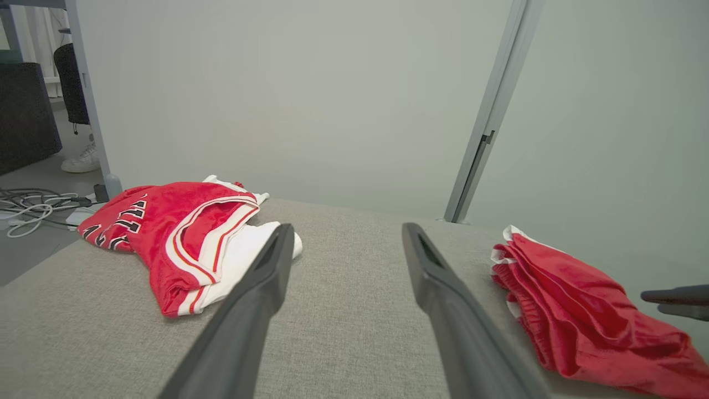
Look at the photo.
Q: Who's farther from the camera here, the surface at (456, 311) or the surface at (497, 288)?
A: The surface at (497, 288).
Q: Tell me if the surface at (80, 149) is farther away than the surface at (489, 174).
A: Yes.
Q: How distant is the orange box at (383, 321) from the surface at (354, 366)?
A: The camera can't see the orange box from here.
Q: Find a folded garment. Give the pixel, then the depth in m.
A: (570, 310), 0.227 m
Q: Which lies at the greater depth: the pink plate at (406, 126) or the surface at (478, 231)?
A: I can't see the pink plate here.
